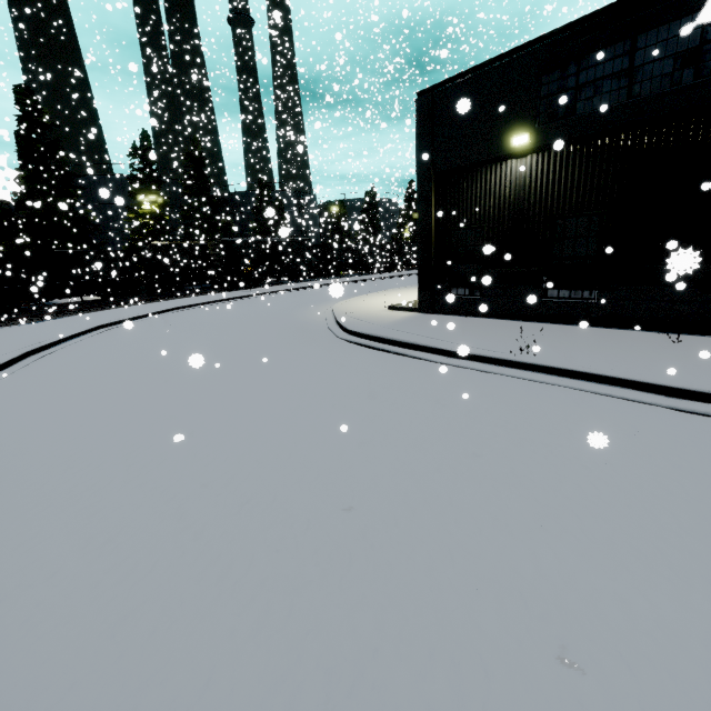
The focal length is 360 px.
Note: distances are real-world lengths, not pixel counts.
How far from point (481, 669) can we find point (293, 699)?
47.6 inches

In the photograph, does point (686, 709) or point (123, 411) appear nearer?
point (686, 709)

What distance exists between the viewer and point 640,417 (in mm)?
5484

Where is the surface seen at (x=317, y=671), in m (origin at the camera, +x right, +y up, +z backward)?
(-0.25, -2.10, -2.36)

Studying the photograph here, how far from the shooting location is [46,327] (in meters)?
17.8

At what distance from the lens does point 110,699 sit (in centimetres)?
227

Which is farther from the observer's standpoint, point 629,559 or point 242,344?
point 242,344

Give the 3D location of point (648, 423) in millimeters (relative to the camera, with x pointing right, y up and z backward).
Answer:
(4336, -1012, -5266)

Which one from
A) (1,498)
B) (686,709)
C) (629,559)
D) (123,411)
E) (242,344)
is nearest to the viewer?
(686,709)

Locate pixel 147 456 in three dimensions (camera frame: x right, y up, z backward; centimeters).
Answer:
(-306, -148, -523)

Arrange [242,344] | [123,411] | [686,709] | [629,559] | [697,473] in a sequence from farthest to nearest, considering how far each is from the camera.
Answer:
[242,344]
[123,411]
[697,473]
[629,559]
[686,709]

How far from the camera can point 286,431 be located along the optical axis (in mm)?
5703

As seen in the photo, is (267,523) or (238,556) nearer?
(238,556)

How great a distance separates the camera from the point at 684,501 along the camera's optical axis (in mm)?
3660

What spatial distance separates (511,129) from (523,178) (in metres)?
1.52

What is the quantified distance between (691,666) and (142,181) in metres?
46.9

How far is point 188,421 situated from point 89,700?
438 cm

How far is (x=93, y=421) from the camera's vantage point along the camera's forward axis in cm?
659

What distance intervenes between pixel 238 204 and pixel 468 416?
5968 centimetres

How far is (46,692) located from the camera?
233 cm

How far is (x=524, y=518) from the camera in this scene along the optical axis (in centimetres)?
357

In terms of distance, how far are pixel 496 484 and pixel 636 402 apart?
370 cm

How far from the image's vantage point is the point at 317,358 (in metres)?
9.89
